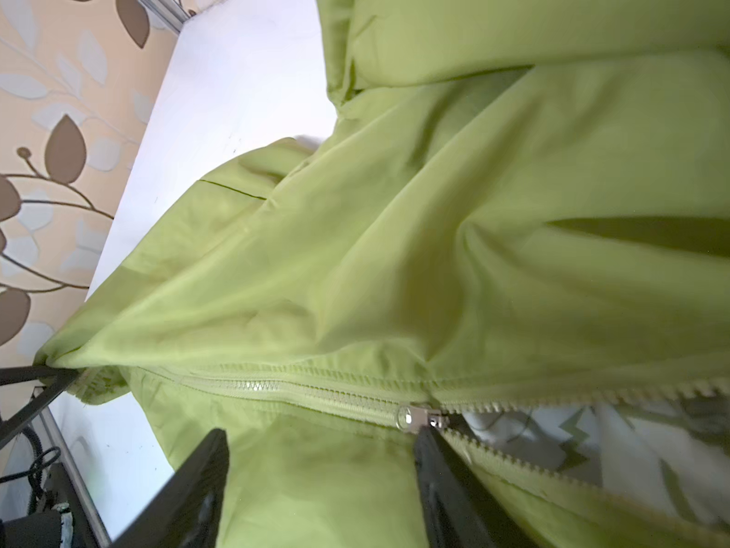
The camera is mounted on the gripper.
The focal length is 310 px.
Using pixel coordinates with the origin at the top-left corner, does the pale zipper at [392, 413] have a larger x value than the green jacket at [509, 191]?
no
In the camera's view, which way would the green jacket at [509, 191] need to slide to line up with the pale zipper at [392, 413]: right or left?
left
